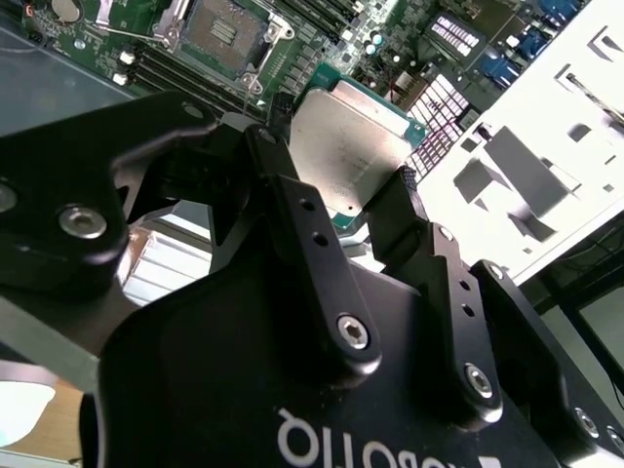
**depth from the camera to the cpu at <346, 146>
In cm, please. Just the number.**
14.9

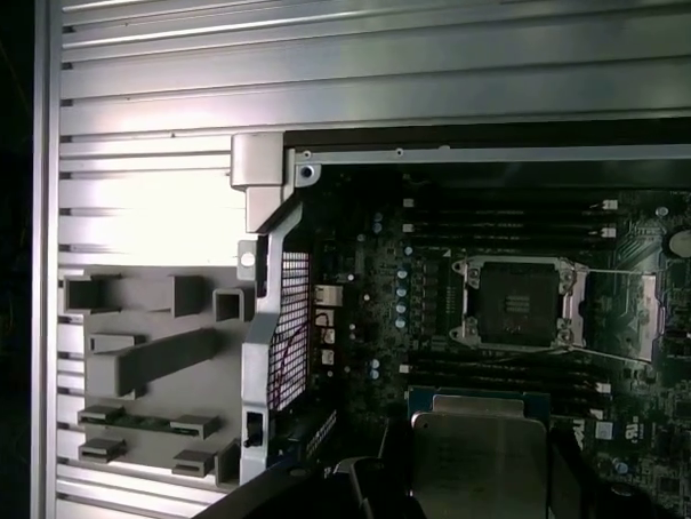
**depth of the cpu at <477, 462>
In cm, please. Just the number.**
11.8

